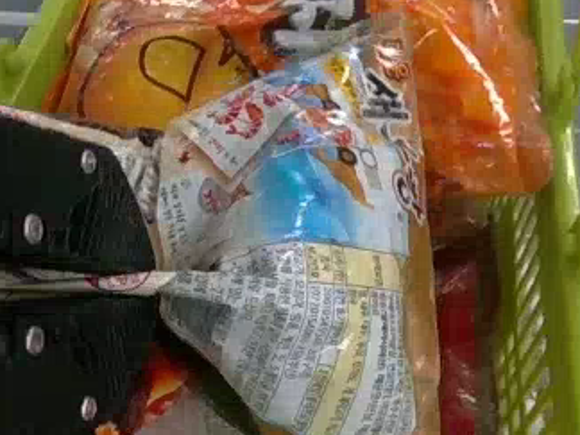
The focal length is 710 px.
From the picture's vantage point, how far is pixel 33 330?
0.142 metres

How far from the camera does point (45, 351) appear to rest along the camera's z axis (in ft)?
0.477

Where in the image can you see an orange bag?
[484,79]

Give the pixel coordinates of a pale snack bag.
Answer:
(332, 328)

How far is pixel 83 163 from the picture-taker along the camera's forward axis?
0.529ft

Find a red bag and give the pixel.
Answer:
(464, 394)

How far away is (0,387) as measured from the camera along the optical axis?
13.5 cm

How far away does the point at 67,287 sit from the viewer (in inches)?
6.75

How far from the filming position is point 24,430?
0.139 metres

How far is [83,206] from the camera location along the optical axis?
16.2cm

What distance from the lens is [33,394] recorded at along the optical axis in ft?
0.466
